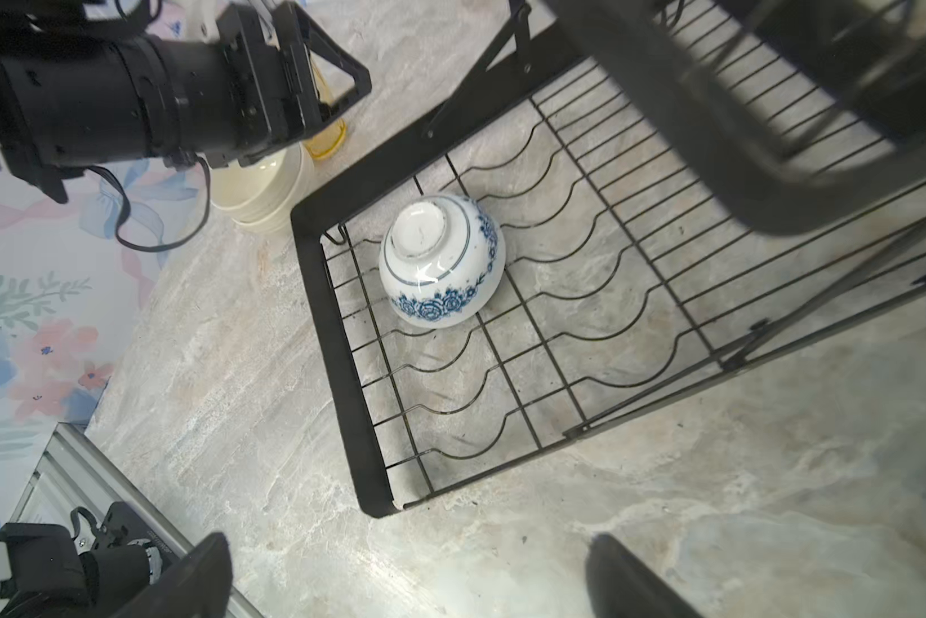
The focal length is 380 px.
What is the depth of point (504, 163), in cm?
37.4
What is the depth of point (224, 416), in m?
0.440
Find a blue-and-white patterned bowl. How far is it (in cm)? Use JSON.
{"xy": [444, 245], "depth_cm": 29.2}
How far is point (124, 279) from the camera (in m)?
0.604
